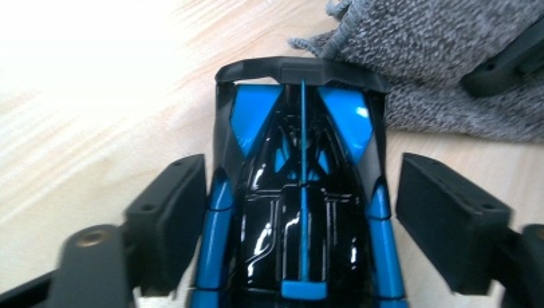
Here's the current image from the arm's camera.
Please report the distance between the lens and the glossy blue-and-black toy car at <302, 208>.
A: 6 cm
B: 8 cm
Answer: B: 8 cm
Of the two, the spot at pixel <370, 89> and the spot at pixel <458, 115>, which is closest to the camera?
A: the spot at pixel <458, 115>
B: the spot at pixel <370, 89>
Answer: B: the spot at pixel <370, 89>
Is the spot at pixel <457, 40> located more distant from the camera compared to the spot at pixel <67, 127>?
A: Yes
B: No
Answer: B: No
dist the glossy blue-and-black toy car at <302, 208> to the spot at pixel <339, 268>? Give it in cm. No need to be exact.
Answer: 2 cm
